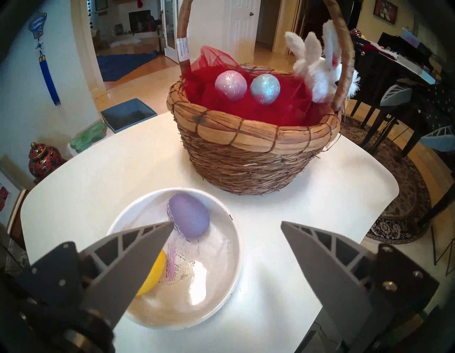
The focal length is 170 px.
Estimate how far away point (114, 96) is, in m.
2.115
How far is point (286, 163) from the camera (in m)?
0.197
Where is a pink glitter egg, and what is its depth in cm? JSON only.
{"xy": [230, 86], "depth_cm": 20.1}
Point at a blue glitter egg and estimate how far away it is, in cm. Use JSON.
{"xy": [265, 89], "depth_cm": 21.5}
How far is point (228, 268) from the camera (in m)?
0.168
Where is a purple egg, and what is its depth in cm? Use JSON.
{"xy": [189, 217], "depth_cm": 18.1}
